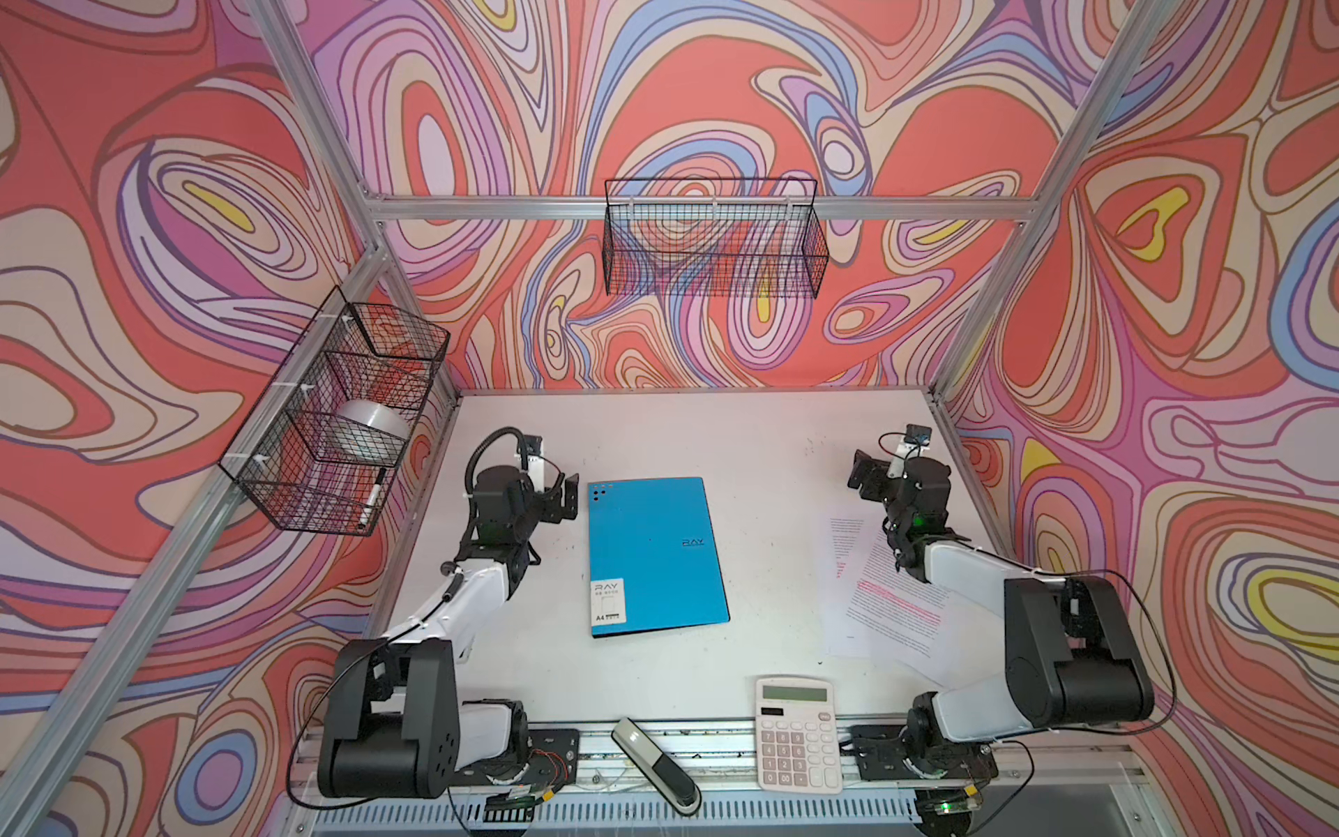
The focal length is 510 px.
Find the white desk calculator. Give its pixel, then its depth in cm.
(798, 744), 74.1 cm
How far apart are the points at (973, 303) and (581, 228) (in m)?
0.840
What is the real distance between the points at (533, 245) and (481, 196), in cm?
12.2
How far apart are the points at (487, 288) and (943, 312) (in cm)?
98.3
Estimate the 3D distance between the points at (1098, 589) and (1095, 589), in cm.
0.3
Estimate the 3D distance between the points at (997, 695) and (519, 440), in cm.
64.0
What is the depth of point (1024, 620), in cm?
47.0
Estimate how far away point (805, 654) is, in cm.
85.1
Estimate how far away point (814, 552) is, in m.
0.953
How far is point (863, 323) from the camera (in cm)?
115.9
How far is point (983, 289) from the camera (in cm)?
107.4
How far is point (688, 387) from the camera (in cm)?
127.5
